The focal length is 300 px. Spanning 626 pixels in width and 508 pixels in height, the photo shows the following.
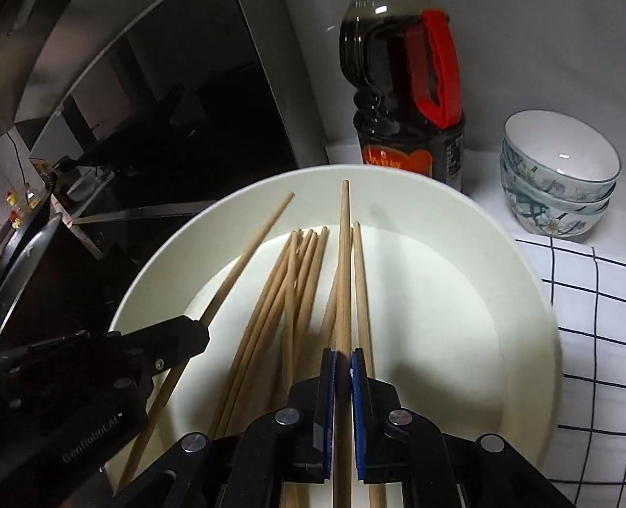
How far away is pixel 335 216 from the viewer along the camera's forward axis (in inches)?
10.06

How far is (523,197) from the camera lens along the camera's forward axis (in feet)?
0.65

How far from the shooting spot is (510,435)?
0.10 m

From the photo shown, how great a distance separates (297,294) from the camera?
0.720 ft

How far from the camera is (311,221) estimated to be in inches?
10.36

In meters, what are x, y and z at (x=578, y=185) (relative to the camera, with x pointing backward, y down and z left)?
(-0.148, -0.060, -0.191)

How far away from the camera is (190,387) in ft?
0.65

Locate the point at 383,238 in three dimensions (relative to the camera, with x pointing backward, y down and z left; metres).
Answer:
(-0.239, -0.013, -0.057)

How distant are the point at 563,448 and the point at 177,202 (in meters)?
0.55

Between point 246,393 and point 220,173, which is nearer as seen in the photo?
point 246,393

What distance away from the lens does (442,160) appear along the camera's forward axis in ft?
0.71

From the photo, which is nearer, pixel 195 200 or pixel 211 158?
pixel 211 158

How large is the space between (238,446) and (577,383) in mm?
222

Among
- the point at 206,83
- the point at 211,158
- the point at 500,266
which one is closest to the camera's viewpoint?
the point at 500,266

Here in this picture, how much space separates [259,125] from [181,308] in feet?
0.64

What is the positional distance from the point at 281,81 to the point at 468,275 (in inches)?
9.64

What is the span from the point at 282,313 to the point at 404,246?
0.11 metres

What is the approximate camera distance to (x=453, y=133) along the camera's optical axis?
20.5 centimetres

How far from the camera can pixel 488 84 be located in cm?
22.6

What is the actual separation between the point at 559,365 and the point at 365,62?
223 mm

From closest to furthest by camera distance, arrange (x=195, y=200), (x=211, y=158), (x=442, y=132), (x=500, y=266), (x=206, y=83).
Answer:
(x=500, y=266) → (x=442, y=132) → (x=206, y=83) → (x=211, y=158) → (x=195, y=200)

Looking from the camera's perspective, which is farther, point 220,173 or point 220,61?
point 220,173

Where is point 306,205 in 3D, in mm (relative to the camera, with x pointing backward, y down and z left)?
(-255, -42, 6)
